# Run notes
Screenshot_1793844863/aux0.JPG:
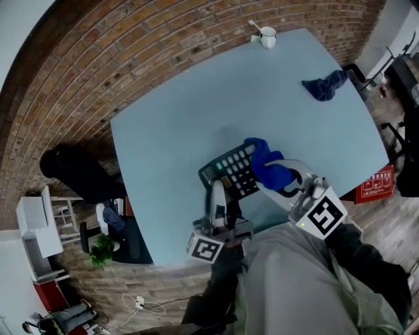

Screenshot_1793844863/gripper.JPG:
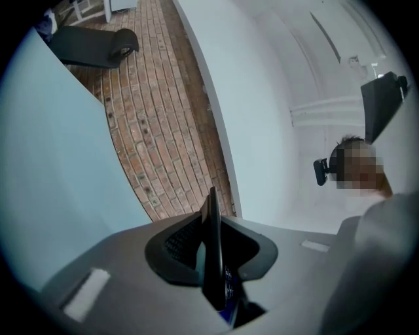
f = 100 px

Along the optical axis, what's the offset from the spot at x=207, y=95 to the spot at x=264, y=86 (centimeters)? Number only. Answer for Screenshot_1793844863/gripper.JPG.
10.6
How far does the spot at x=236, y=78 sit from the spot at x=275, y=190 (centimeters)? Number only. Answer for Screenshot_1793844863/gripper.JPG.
128.0
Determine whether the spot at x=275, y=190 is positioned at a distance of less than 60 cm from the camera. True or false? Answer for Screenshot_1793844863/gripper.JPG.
false
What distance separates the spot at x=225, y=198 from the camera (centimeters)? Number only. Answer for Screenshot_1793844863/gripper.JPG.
89.2
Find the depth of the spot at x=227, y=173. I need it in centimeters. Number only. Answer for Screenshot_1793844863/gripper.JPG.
79.7
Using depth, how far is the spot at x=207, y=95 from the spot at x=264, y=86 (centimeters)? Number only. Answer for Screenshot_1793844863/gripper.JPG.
64.5
